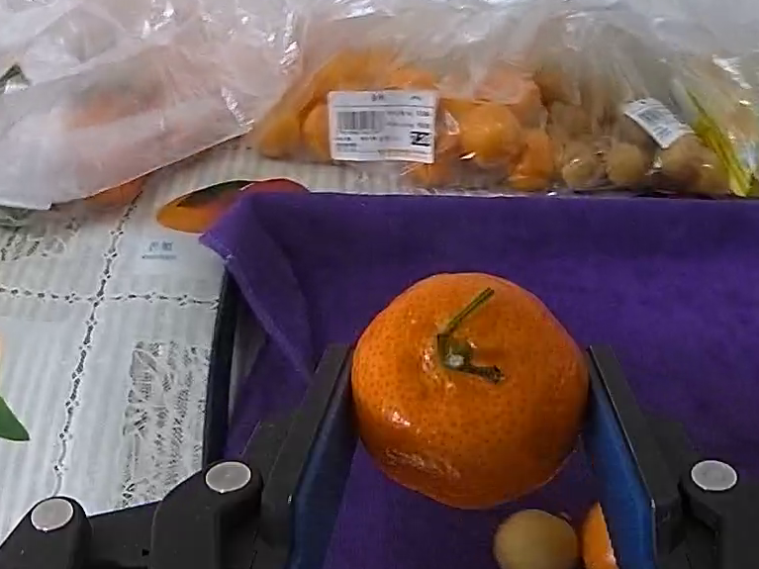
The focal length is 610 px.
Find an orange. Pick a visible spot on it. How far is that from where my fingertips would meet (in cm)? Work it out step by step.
Where the fingertips would meet: at (467, 364), depth ~ 13.1 cm
Orange: at (470, 386), depth ~ 9.7 cm
Forward = object depth - fingertip depth = 9.7 - 13.1 = -3.4 cm
Right of the fingertips ~ 0.1 cm
Down from the fingertips ~ -0.5 cm
Distance = sqrt(forward**2 + right**2 + down**2) = sqrt((-3.4)**2 + 0.1**2 + (-0.5)**2) = 3.4 cm
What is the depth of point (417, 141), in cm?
30.9
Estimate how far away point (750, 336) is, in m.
0.268
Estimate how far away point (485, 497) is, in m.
0.098
